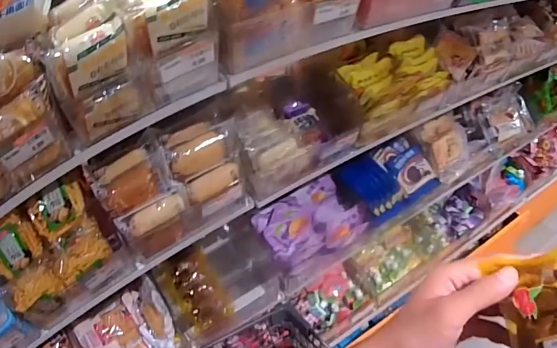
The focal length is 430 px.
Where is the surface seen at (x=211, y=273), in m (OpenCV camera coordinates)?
(-0.185, 0.248, 1.087)

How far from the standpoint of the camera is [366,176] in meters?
0.987

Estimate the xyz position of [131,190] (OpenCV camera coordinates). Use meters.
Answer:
(-0.243, 0.020, 0.665)

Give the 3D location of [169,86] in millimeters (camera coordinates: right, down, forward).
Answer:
(-161, -123, 586)

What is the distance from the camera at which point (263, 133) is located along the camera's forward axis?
2.762 ft

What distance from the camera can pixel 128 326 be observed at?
886 mm

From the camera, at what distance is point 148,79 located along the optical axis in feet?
1.859

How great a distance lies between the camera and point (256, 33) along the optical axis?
609 mm

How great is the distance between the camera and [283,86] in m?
0.948

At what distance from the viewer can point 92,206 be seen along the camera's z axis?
28.94 inches

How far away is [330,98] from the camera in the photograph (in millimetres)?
948

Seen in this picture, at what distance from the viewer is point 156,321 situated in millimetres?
837
